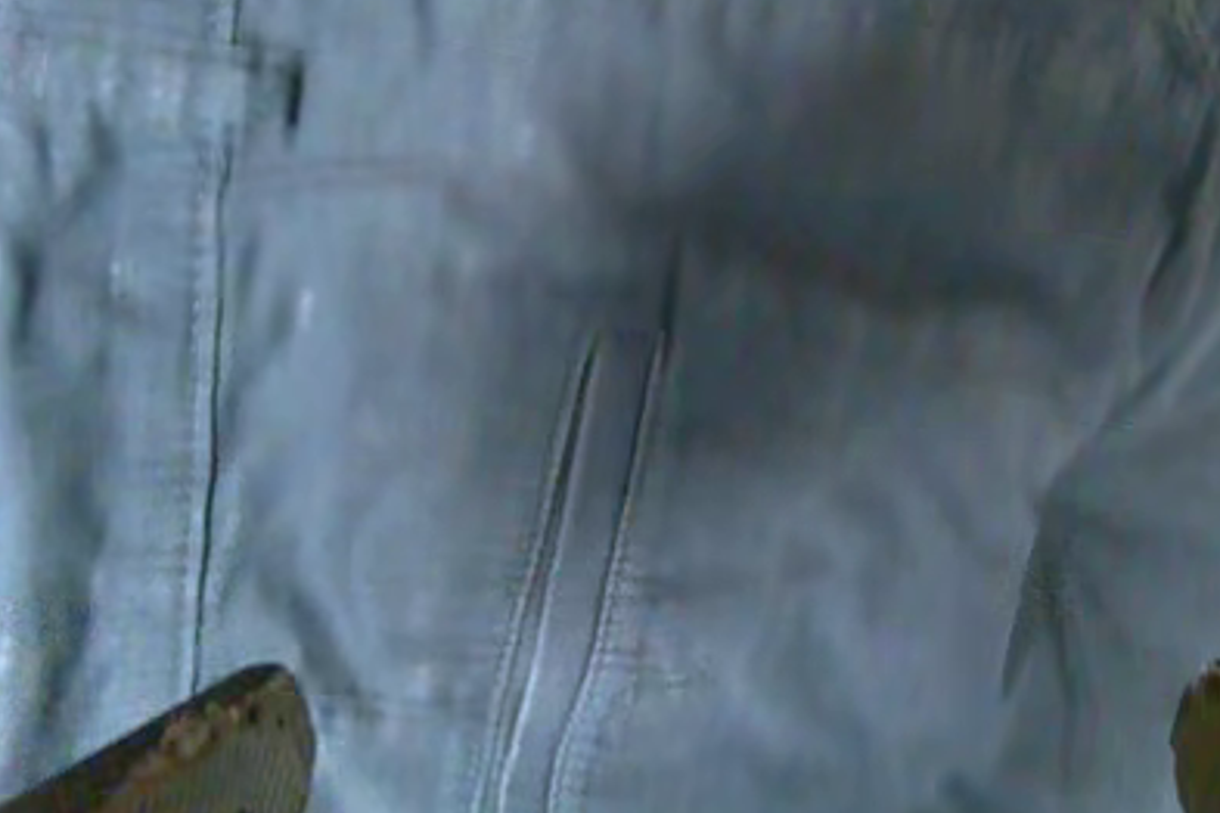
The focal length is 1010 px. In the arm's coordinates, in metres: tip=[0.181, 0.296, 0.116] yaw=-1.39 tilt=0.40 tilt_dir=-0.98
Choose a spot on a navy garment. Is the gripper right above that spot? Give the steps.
Navy garment: at (898, 342)
Spot straight below the gripper: (539, 382)
Error right in the picture ≈ 0.079 m
Error up in the picture ≈ 0.000 m
Picture right, in the arm's axes = (cos(yaw), sin(yaw)) = (cos(-1.39), sin(-1.39)) = (0.180, -0.984)
Picture up, in the arm's axes = (-sin(yaw), cos(yaw)) = (0.984, 0.180)
Move = error right × picture right + error up × picture up = 0.079 × (0.180, -0.984) + 0.000 × (0.984, 0.180) = (0.014, -0.078) m
Target = tip + move = (0.181, 0.296) + (0.014, -0.078) = (0.195, 0.218) m
Distance to move = √(0.014² + (-0.078)²) = 0.079 m
Lined up (within 0.02 m)? 0.079 ≥ 0.02, so no
